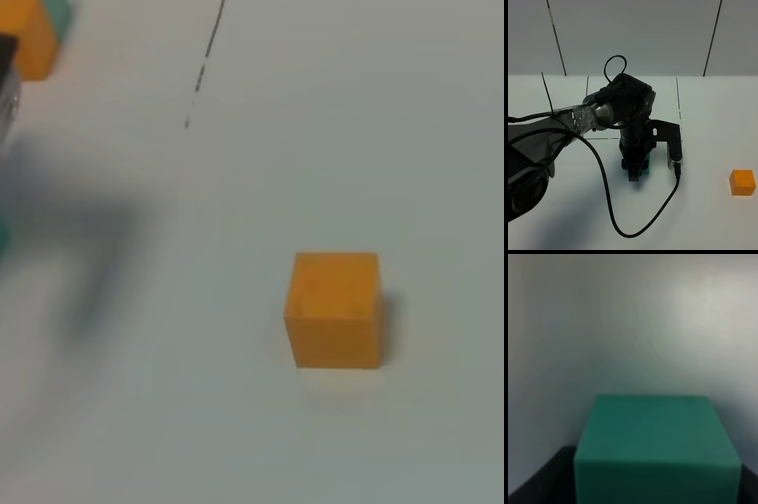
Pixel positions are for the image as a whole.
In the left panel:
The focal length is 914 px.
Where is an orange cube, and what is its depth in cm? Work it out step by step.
Pixel: (334, 309)
Edge pixels: (334, 253), (334, 367)
Apparent span = 367 - 253 = 114 px
Real span ≈ 5.4 cm
Depth = focal length × real span / apparent span = 914 × 5.4 / 114 = 43.3 cm
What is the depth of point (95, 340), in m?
0.465
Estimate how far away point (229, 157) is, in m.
0.547
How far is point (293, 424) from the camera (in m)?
0.423
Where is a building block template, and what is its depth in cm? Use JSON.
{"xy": [25, 13], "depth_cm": 58.3}
